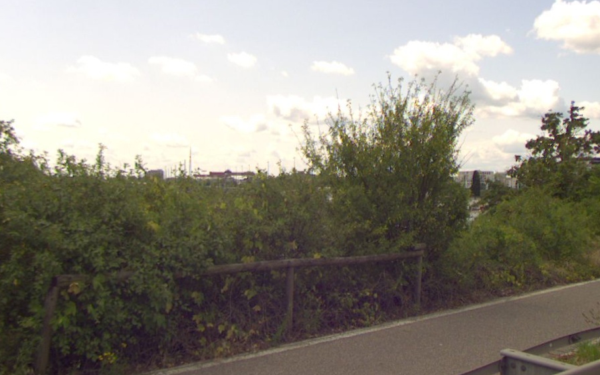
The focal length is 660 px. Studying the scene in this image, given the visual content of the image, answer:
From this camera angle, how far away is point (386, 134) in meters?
8.74

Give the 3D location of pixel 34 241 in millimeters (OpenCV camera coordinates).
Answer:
(-1897, 374, 4670)

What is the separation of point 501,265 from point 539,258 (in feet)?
5.12

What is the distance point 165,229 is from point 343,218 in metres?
3.01

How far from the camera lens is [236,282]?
670 centimetres

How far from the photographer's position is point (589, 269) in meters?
12.4

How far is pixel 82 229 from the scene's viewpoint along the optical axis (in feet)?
14.9

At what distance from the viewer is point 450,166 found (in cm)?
871

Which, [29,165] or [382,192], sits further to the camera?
[382,192]

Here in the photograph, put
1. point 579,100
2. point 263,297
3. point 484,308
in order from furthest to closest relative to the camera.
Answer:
point 579,100 → point 484,308 → point 263,297

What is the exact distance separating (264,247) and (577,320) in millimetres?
4145

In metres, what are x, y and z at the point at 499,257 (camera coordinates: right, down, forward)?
(3.34, 1.14, 11.10)

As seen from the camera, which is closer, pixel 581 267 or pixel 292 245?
pixel 292 245

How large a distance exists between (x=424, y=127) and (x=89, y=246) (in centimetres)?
514

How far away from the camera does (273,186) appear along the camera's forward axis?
7083 millimetres

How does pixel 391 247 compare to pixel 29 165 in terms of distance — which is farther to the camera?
pixel 391 247

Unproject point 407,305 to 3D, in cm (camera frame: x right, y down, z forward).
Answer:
(132, 139, 806)

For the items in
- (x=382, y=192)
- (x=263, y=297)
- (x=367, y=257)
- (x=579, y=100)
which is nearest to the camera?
(x=263, y=297)

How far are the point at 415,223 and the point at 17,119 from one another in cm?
494

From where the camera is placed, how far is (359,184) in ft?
27.3

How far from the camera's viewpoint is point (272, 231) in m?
6.31

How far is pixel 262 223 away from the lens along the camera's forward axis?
656cm

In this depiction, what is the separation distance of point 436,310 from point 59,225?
5.10 meters
